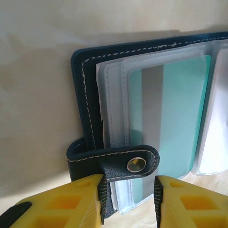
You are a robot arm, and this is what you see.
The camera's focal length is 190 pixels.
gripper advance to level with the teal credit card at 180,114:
2.7 centimetres
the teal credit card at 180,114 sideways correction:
2.8 centimetres to the right
